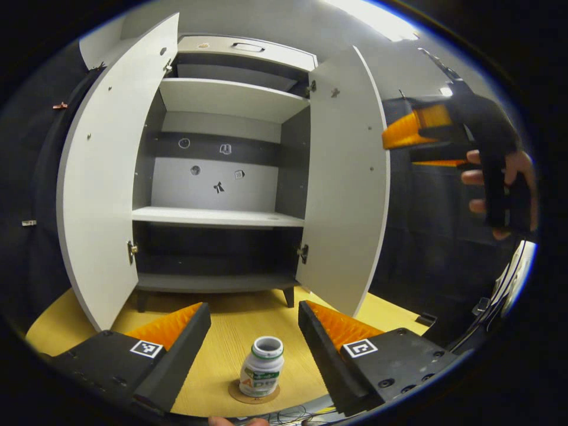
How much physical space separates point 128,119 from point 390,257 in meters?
1.514

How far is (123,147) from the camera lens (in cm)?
24.5

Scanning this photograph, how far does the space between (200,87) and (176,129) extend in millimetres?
235

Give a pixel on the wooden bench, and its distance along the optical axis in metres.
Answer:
[231,337], 0.378 metres

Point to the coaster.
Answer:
(256, 399)

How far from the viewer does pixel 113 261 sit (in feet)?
0.751

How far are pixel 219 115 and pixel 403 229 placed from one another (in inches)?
52.95

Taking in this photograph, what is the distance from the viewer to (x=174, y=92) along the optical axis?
0.415m

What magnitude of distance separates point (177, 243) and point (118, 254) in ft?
1.215

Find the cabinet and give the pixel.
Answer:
(222,177)

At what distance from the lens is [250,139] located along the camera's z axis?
0.718 meters

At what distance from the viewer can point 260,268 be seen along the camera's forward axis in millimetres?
618

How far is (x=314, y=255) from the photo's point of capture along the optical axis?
0.499 m

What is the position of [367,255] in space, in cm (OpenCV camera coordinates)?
(16.8, 9.3, 34.1)

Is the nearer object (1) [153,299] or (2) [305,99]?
(1) [153,299]

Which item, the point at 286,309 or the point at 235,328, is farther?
the point at 286,309

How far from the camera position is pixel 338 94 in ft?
1.327

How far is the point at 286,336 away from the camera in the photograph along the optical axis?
1.369ft

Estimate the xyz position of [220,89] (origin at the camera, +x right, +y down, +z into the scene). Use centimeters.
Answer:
(-17.7, -44.7, 45.4)

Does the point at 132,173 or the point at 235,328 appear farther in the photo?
the point at 235,328
